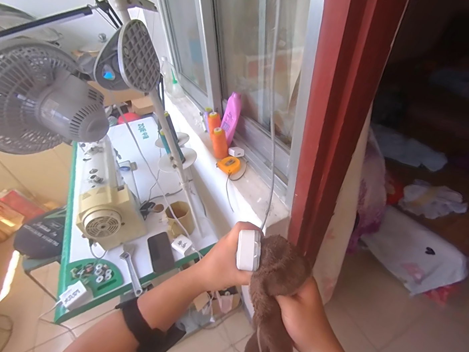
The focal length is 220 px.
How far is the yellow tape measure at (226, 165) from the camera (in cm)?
76.4
